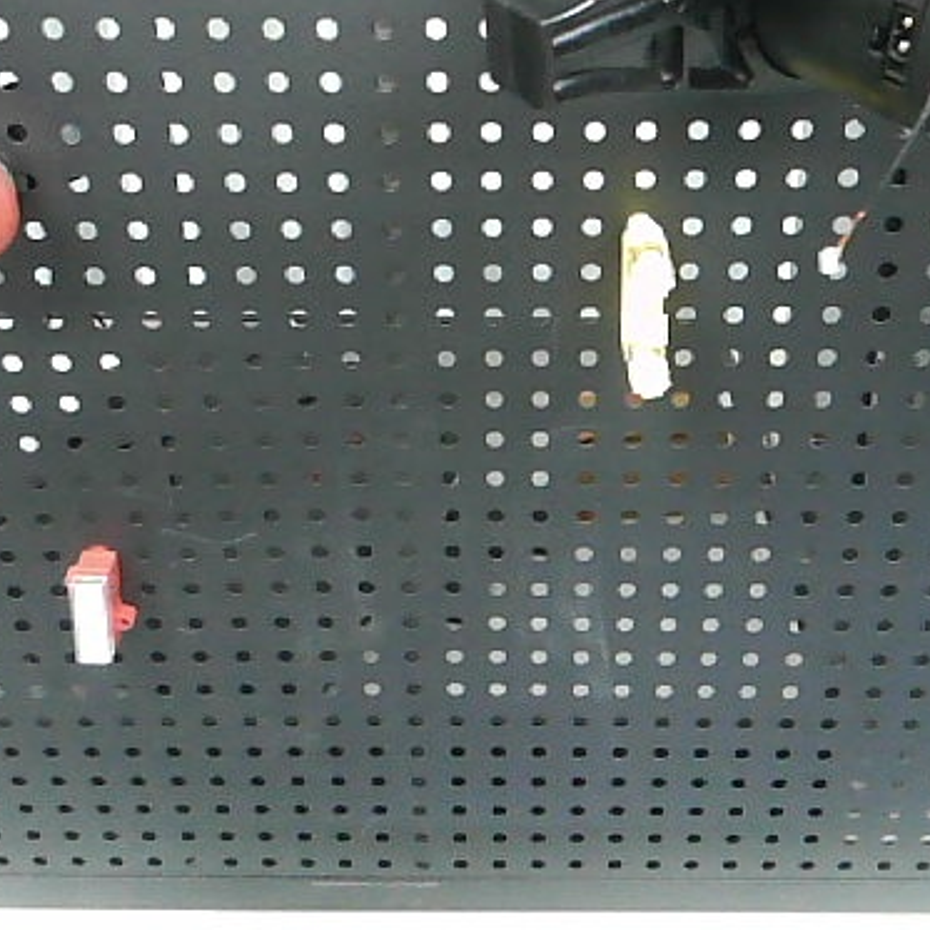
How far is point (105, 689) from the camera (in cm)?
47.3
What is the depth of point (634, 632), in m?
0.454
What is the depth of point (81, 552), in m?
0.441
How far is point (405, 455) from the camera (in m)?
0.425
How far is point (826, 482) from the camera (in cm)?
42.6
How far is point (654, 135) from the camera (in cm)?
37.3
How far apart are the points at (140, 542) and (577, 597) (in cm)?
15.8
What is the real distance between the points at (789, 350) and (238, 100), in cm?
19.2
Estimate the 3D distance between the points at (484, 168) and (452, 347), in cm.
6.3
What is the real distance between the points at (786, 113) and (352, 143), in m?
0.132
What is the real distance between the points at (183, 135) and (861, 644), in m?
0.302
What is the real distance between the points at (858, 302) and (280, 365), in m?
0.191
